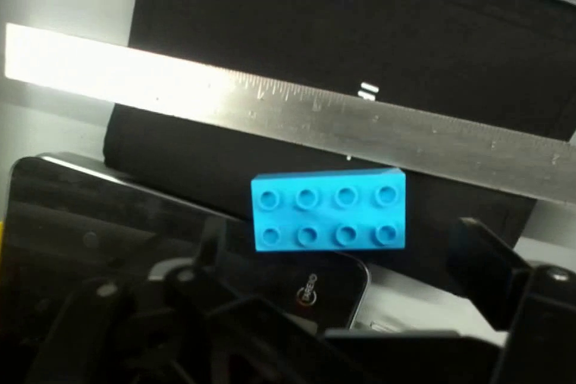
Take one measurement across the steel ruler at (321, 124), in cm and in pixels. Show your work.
True span ≈ 2.6 cm
Edge pixels: (317, 148), (329, 91)
Apparent span = sqrt((329 - 317)^2 + (148 - 91)^2) = 58 px
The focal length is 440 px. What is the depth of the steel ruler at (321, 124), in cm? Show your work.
Depth = focal length * true span / apparent span = 440 * 2.6 / 58 = 19.7 cm
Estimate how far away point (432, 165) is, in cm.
20.1
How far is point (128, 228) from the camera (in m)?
0.244
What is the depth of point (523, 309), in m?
0.095
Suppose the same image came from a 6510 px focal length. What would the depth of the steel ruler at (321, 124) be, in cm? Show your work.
Depth = focal length * true span / apparent span = 6510 * 2.6 / 58 = 291.8 cm
